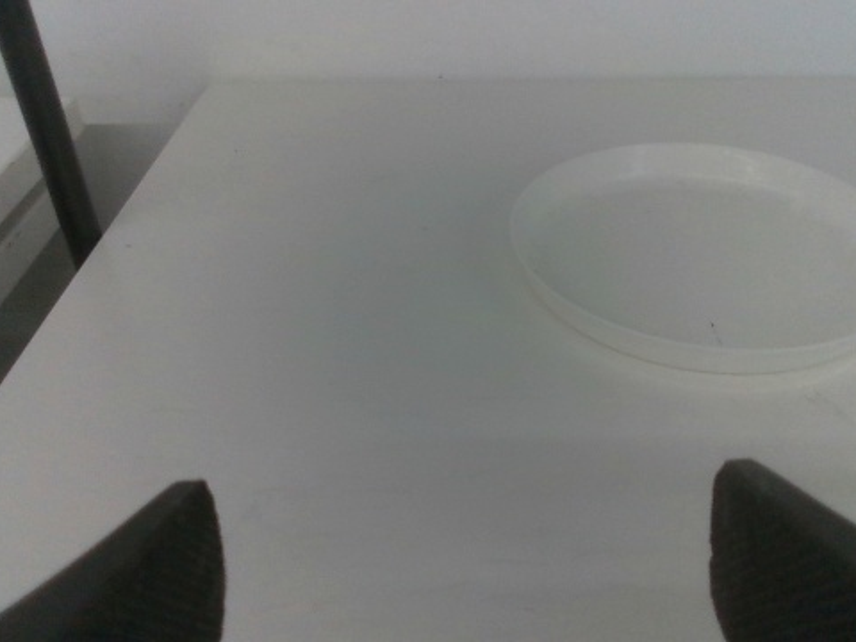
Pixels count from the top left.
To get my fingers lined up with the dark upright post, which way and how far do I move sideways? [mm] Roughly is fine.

left by 197 mm

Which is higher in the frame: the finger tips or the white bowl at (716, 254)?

the white bowl at (716, 254)

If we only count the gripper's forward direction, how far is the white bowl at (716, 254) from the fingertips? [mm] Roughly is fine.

283 mm

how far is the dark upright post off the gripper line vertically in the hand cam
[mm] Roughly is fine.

up by 22 mm

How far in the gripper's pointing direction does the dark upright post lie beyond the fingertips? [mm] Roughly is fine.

296 mm

